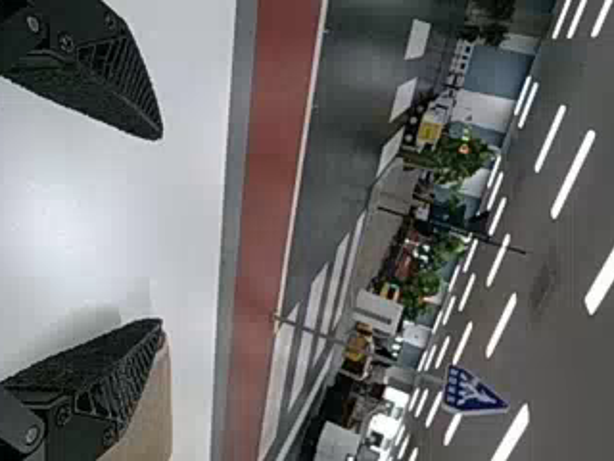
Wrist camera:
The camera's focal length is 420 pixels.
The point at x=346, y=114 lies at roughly 3.98 m from the camera.
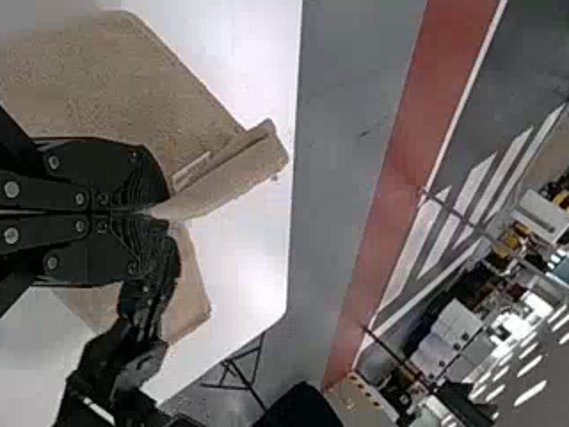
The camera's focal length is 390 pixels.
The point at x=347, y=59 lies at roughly 1.80 m from the camera.
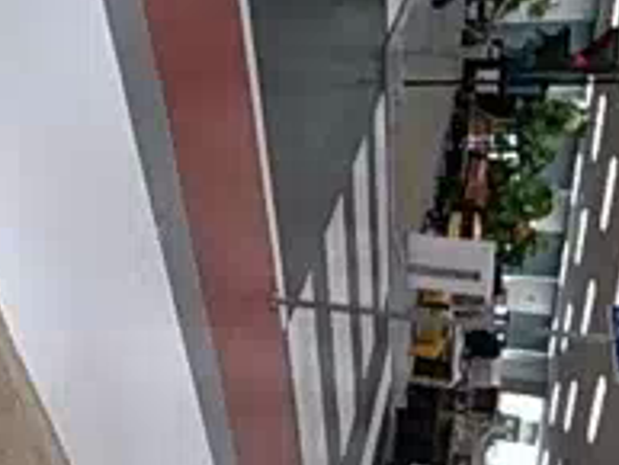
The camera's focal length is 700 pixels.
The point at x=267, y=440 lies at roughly 3.71 m from the camera.
